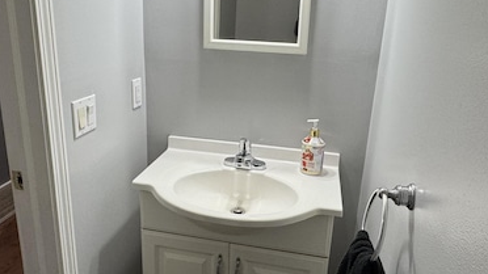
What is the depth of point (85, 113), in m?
1.217
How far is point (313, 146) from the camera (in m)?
1.481
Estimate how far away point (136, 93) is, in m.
1.582
